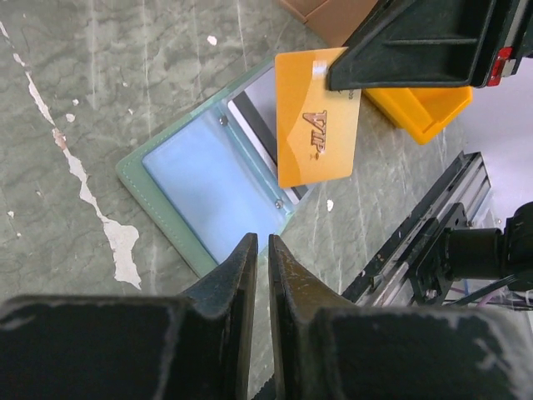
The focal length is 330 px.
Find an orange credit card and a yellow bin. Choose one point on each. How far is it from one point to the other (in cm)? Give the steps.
Orange credit card: at (317, 117), depth ≈ 19.8 cm
Yellow bin: at (420, 110), depth ≈ 33.8 cm
Gap in the image plane ≈ 13.8 cm
Depth gap = 33.8 − 19.8 = 14.0 cm
Total distance = √(gap in the image plane² + depth gap²) = √(13.8² + 14.0²) = 19.7 cm
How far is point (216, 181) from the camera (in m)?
0.198
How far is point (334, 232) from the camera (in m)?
0.286
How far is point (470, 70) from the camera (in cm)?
18.2
